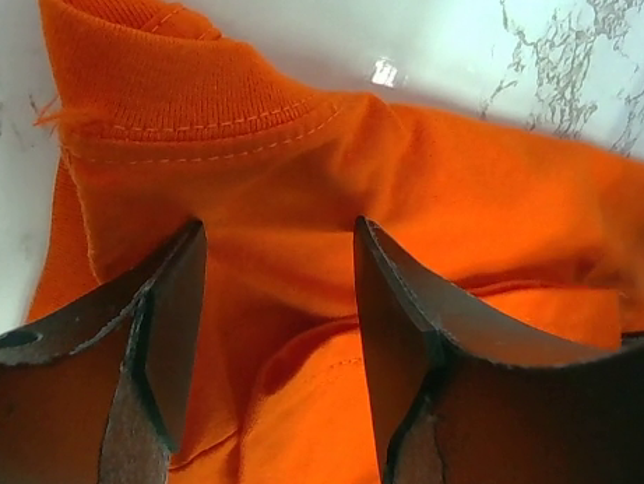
The left/right displacement of the ribbed collar at 164,86 relative to the tool tip is two centimetres left.
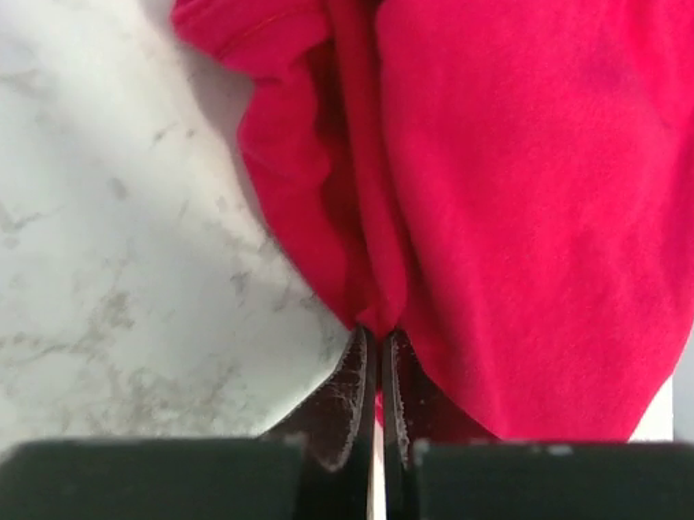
The left/right displacement of the crimson t-shirt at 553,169 relative to the tool tip is five centimetres right.
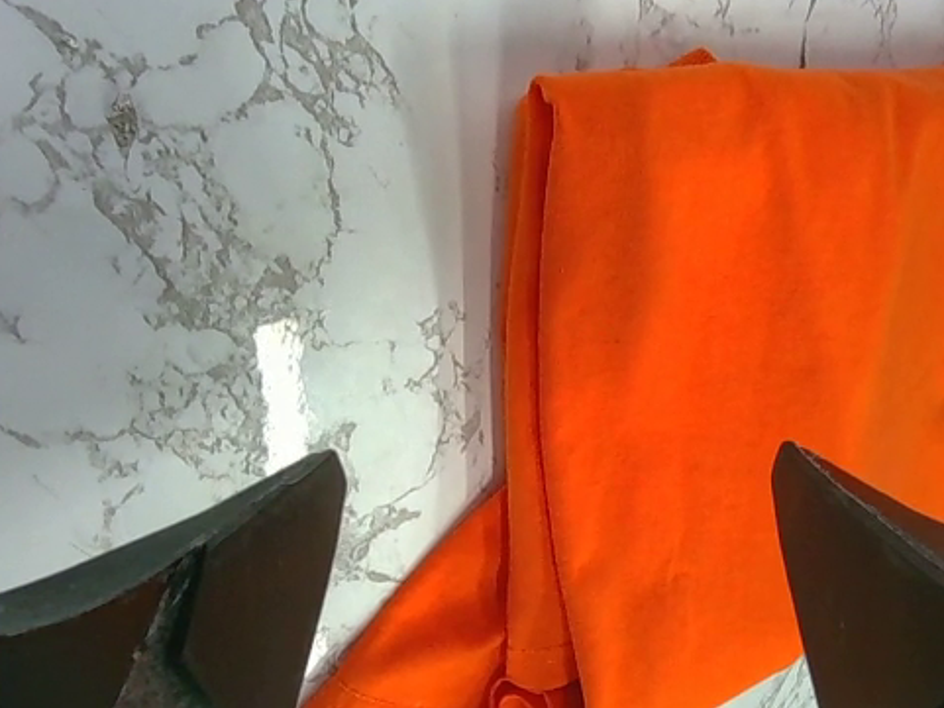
The left/right displacement of the bright orange t-shirt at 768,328 relative to the tool tip is six centimetres right.
